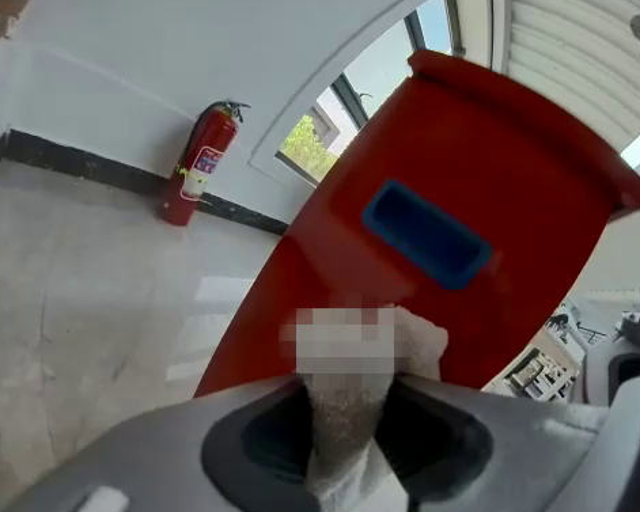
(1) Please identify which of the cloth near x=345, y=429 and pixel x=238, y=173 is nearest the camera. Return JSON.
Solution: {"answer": "cloth near x=345, y=429"}
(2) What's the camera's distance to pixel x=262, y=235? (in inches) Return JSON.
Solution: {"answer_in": 45.2}
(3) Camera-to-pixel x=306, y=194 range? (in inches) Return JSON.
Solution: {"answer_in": 49.2}
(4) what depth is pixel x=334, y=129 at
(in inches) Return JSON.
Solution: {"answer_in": 57.6}
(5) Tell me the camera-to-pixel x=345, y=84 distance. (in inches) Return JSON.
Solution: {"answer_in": 46.5}
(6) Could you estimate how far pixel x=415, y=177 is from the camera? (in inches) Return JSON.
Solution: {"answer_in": 4.6}
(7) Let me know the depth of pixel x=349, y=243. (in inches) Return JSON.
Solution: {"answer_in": 5.3}
